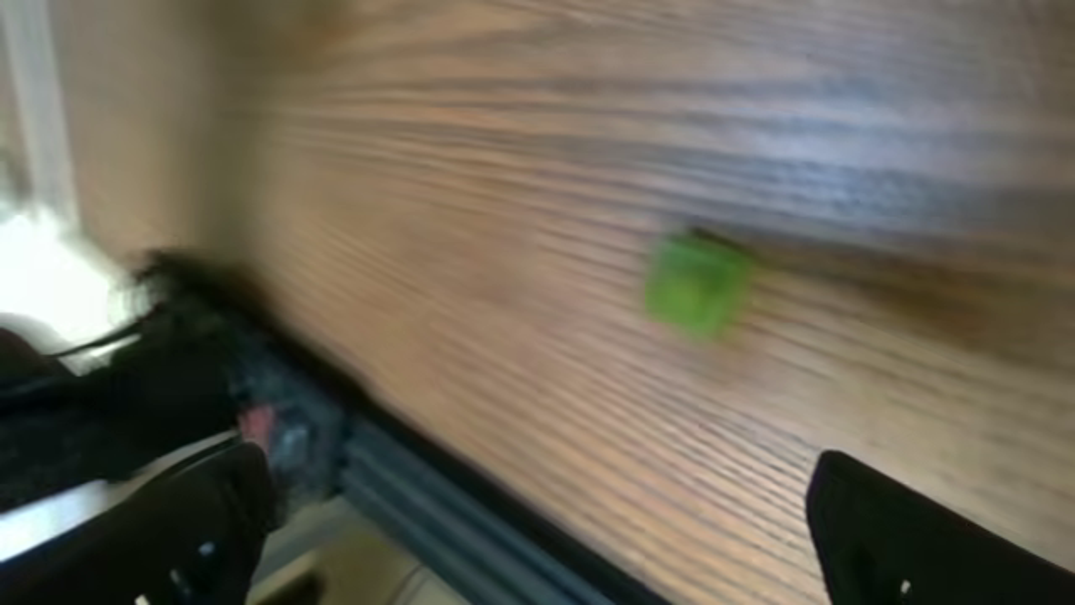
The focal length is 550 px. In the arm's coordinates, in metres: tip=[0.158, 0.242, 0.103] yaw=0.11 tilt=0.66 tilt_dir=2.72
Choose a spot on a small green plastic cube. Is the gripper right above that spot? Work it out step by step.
Small green plastic cube: pixel (699, 274)
Where the gripper would land: (725, 349)
Offset right in the image ≈ -0.009 m
Offset up in the image ≈ 0.027 m
Image right, in the arm's axes = (cos(yaw), sin(yaw)) = (cos(0.11), sin(0.11)) = (0.994, 0.110)
Image up, in the arm's axes = (-sin(yaw), cos(yaw)) = (-0.110, 0.994)
Move = offset right · image right + offset up · image up = -0.009 · (0.994, 0.110) + 0.027 · (-0.110, 0.994) = (-0.012, 0.026) m
New position = tip + move = (0.158, 0.242) + (-0.012, 0.026) = (0.146, 0.268) m
Length of the move = √((-0.012)² + 0.026²) = 0.029 m
Lined up (within 0.02 m)? 0.029 ≥ 0.02, so no
